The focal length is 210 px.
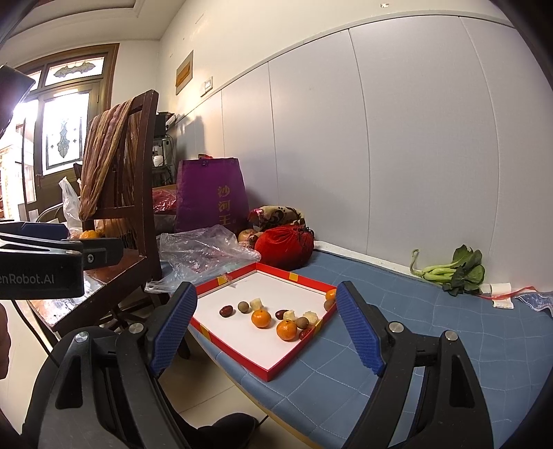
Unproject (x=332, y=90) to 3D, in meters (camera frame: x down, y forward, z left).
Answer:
(-0.432, 0.556, -0.215)

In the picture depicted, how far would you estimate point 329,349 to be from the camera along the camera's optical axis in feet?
0.958

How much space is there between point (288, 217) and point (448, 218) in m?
0.499

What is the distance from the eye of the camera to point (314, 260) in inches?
24.22

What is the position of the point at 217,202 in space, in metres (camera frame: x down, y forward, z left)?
(-0.078, 0.696, 0.159)

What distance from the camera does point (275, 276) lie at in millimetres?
547

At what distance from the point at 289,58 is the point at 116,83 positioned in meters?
2.516

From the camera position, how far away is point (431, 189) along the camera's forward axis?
16.44 inches

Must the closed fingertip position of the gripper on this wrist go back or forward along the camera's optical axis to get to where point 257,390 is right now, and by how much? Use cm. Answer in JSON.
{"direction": "forward", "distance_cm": 10.3}

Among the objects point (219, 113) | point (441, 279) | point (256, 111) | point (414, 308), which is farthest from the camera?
point (219, 113)

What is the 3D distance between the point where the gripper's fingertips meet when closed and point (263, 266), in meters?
0.449

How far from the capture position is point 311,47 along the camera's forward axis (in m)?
0.546

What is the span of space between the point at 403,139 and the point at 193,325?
662 millimetres

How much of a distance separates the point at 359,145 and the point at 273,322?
1.721ft

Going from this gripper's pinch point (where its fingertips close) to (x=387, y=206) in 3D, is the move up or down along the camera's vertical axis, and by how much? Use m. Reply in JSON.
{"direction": "up", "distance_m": 0.092}

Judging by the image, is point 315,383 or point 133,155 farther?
point 133,155

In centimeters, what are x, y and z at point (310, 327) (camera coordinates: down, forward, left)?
(17.6, 33.3, -7.7)

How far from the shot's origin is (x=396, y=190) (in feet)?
1.633

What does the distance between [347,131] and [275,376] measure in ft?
2.096

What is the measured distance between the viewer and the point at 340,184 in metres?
0.636

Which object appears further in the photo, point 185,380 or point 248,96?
point 248,96

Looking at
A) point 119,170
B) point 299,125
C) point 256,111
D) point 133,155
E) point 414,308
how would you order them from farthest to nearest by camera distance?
point 256,111
point 299,125
point 133,155
point 119,170
point 414,308

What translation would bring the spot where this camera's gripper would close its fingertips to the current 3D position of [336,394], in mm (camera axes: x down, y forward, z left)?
(185, 74, -92)

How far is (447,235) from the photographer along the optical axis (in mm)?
403

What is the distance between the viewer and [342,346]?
11.65 inches

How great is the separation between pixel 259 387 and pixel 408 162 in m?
0.592

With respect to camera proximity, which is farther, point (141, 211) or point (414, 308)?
point (141, 211)
